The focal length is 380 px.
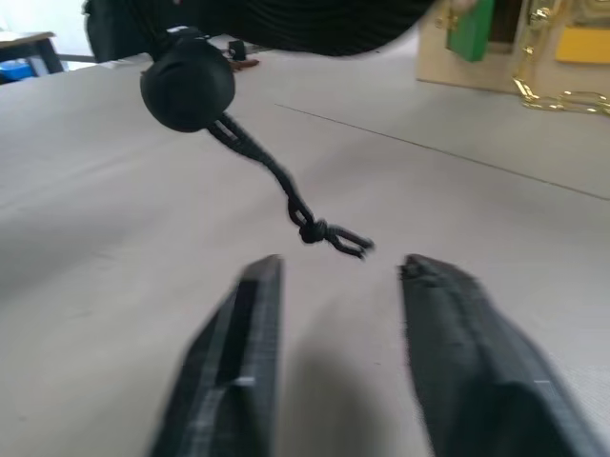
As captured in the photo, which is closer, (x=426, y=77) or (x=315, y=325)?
(x=315, y=325)

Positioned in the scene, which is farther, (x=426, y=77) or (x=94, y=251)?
(x=426, y=77)

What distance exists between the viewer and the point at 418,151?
9.01 inches

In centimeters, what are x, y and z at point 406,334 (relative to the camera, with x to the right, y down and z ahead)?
(2.5, 2.5, 8.8)

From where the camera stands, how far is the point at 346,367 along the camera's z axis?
104mm

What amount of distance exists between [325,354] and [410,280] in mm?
36

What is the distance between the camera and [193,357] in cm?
6.5

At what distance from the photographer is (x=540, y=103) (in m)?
0.270

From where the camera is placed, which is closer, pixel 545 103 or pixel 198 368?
pixel 198 368

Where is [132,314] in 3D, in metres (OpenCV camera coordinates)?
(-0.060, 0.031, 0.134)

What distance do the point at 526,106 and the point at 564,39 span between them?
0.046m

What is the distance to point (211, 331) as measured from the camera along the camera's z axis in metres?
0.069

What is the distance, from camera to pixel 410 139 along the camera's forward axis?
9.65 inches

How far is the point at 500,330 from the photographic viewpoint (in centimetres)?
6.5

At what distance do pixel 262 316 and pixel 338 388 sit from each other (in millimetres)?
42

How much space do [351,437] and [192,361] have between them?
0.153 feet

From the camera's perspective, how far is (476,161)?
0.215 metres
